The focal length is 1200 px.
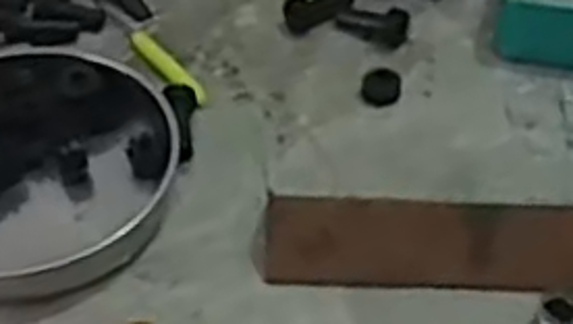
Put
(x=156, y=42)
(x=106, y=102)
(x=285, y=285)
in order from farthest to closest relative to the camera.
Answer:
(x=156, y=42)
(x=106, y=102)
(x=285, y=285)

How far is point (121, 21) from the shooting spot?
646 mm

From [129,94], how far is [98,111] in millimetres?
17

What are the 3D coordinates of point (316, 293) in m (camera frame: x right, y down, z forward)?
(0.013, 0.056, 0.506)

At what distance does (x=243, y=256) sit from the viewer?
1.712 ft

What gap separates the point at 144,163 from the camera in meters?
0.554

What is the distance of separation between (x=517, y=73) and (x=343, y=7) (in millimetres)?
100

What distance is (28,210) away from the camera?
56.8cm

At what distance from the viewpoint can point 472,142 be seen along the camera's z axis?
575mm

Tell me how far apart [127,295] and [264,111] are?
5.17 inches

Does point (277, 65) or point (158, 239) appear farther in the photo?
point (277, 65)

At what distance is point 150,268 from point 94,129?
82mm

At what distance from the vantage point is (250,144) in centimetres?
57.2

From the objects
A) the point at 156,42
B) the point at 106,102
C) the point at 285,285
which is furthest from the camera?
the point at 156,42

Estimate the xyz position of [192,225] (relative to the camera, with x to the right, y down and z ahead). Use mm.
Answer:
(-42, 28, 533)

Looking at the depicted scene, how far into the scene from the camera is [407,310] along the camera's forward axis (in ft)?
1.632

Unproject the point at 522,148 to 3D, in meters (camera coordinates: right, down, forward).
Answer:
(0.111, -0.006, 0.570)

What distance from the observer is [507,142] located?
0.574 meters

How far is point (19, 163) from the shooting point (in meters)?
0.554

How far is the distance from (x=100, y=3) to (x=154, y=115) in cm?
12.3

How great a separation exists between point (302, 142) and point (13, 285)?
0.505 feet

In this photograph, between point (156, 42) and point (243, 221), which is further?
point (156, 42)
